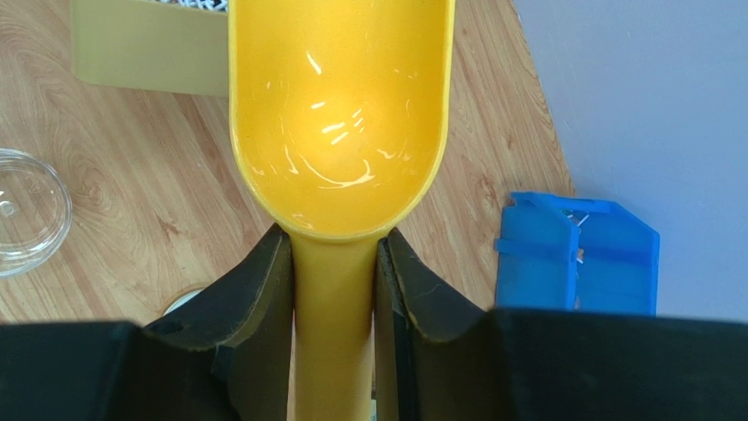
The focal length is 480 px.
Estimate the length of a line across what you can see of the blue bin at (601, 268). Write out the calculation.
True size ≈ 18.3 cm
Edge pixels: (495, 248), (658, 257)
Size in pixels = √((658 − 495)² + (257 − 248)²) = 163 px
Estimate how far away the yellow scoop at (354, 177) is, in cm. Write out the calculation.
True size ≈ 4.9 cm
Edge pixels: (244, 177), (432, 177)
Size in pixels = 432 − 244 = 188 px
Depth = focal length × true size / size in pixels = 480 × 4.9 / 188 = 12.5 cm
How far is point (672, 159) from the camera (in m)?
0.547
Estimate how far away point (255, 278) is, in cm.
9.6
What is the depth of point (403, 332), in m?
0.071
